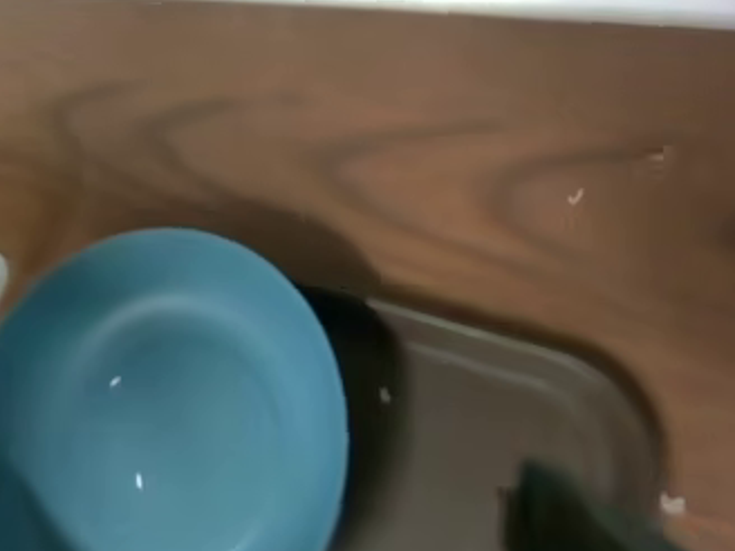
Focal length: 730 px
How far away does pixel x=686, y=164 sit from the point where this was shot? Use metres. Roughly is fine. 0.36 metres.
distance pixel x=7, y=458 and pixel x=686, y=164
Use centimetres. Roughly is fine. About 35 centimetres.
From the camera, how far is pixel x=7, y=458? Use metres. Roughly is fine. Around 0.35 metres.
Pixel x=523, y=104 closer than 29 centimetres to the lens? Nope.
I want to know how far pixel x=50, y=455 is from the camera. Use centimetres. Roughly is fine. Somewhere near 36 centimetres.
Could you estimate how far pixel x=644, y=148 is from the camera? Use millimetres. Roughly 363 millimetres.
